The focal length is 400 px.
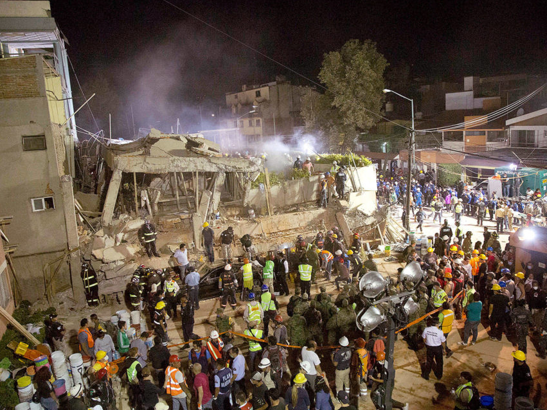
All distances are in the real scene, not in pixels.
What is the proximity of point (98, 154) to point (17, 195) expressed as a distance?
729 cm

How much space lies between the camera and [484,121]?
34081 millimetres

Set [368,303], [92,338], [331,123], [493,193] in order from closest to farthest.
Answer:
[368,303] → [92,338] → [493,193] → [331,123]

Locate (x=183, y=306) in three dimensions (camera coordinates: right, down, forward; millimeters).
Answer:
(-2238, 2524, 10105)

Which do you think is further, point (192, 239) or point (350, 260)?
point (192, 239)

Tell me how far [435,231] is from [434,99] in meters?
29.1

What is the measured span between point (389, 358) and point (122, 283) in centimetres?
1083

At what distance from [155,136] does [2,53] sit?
6.25m

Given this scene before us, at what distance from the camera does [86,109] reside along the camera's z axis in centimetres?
4159

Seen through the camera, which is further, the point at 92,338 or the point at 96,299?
the point at 96,299

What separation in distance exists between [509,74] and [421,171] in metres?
18.2

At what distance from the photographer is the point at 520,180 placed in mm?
25919

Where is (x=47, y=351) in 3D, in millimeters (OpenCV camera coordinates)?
(-5175, 3372, 9378)

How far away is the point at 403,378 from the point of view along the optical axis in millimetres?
8938

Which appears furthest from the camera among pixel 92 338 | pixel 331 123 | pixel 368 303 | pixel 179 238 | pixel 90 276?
pixel 331 123

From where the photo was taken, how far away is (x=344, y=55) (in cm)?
3310

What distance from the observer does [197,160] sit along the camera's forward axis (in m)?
17.3

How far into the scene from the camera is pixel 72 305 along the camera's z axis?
13.7m

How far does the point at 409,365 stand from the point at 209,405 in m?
4.81

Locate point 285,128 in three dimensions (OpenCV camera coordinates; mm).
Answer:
(1433, -8860, 46482)

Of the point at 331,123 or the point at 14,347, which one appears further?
the point at 331,123

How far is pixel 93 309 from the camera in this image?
43.9 feet

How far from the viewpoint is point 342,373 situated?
7.91 meters
